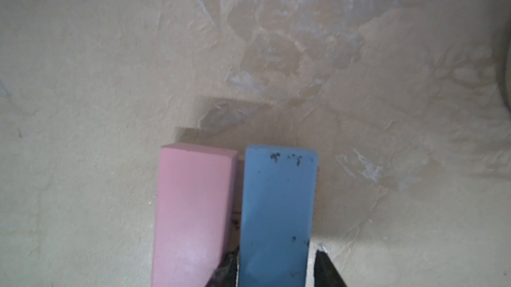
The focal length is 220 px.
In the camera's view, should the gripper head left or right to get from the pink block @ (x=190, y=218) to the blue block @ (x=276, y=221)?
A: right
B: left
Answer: A
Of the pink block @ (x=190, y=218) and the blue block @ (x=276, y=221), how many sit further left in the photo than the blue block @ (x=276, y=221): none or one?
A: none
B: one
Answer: B
